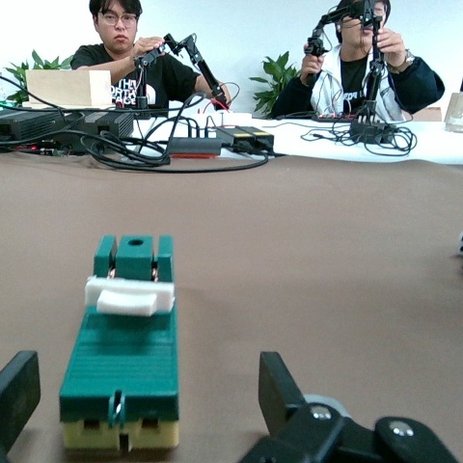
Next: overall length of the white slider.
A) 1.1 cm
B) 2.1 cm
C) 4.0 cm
C
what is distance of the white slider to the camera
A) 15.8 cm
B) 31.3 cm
A
